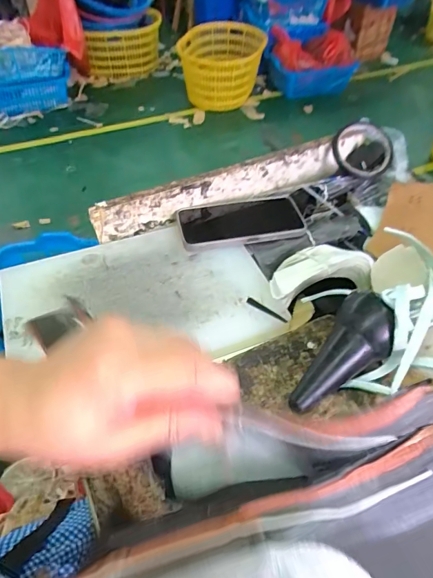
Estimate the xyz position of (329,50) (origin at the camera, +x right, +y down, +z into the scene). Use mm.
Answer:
(623, -1312, 2193)

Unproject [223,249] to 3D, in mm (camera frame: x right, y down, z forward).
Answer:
(9, -51, 509)

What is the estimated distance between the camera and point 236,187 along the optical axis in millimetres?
567

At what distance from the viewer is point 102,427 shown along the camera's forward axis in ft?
0.602

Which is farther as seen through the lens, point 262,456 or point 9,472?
point 9,472

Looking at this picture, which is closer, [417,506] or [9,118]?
[417,506]

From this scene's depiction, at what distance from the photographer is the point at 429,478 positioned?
167 mm

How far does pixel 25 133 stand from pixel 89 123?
35.4 cm

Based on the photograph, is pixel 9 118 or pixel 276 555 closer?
pixel 276 555

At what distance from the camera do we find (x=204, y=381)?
186mm

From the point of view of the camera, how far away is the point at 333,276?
47.4 cm

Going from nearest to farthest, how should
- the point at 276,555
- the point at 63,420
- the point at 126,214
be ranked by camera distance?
the point at 276,555, the point at 63,420, the point at 126,214

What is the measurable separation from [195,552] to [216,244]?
0.383 m

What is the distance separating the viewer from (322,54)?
2.203 meters

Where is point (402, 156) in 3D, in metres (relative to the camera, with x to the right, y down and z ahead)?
(0.271, -0.193, 0.582)

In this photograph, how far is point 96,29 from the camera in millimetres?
2248

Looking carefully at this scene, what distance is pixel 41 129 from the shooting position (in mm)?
2230

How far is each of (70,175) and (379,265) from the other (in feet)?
6.520

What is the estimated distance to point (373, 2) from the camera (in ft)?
7.330

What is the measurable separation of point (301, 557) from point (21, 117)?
8.504 ft

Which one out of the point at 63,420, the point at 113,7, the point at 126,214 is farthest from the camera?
the point at 113,7

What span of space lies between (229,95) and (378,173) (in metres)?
1.809

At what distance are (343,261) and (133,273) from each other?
0.250 meters
